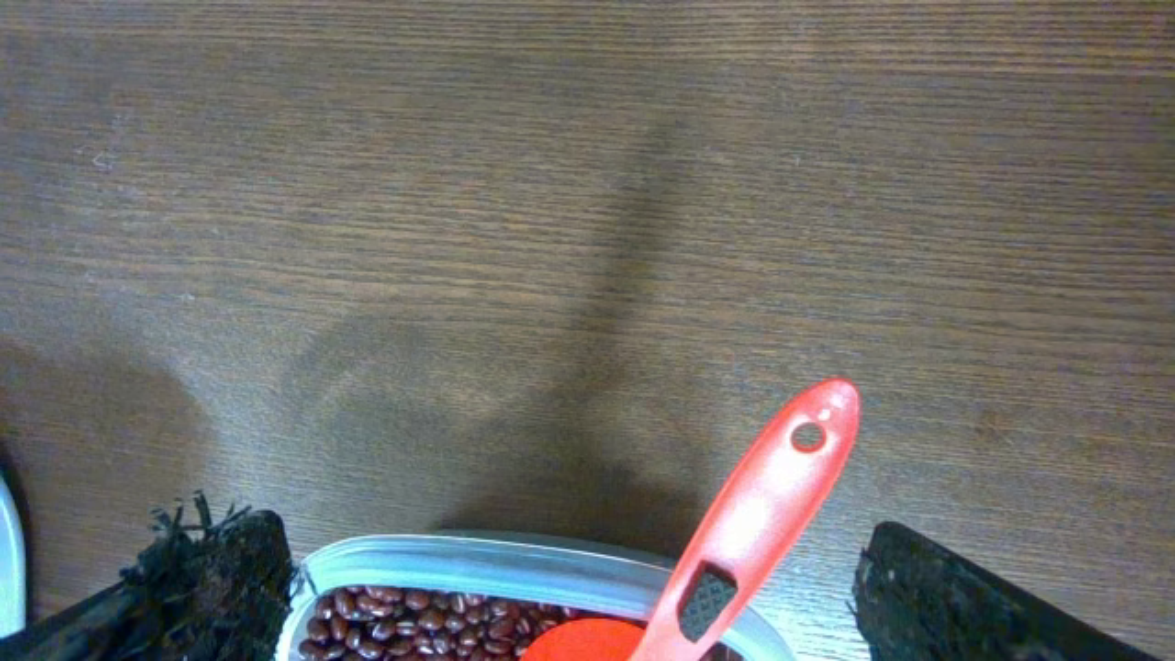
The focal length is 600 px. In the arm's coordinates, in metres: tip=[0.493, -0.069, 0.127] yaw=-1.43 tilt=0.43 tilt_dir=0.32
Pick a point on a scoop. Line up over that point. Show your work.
Scoop: pixel (773, 494)
Where the gripper would land: (612, 420)
Gap right in the picture ≈ 0.039 m
Gap up in the picture ≈ -0.002 m
Picture right, in the arm's axes = (cos(yaw), sin(yaw)) = (cos(-1.43), sin(-1.43)) = (0.140, -0.990)
Picture up, in the arm's axes = (-sin(yaw), cos(yaw)) = (0.990, 0.140)
Move = gap right × picture right + gap up × picture up = 0.039 × (0.140, -0.990) + (-0.002) × (0.990, 0.140) = (0.003, -0.039) m
Target = tip + move = (0.493, -0.069) + (0.003, -0.039) = (0.496, -0.108) m
Distance to move = √(0.003² + (-0.039)²) = 0.039 m
Already lined up (within 0.02 m)? 0.039 ≥ 0.02, so no
